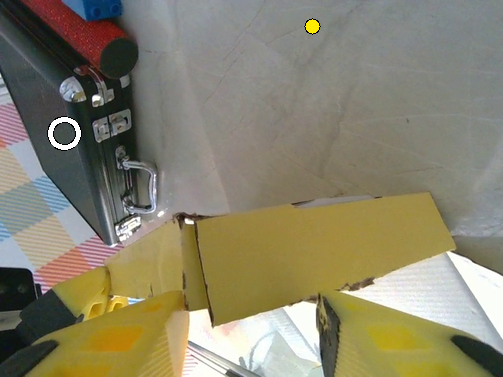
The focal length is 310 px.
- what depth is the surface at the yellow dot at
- 0.157 metres.
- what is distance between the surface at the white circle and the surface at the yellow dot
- 0.283 metres.
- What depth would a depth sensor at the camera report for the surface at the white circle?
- 0.324 metres.
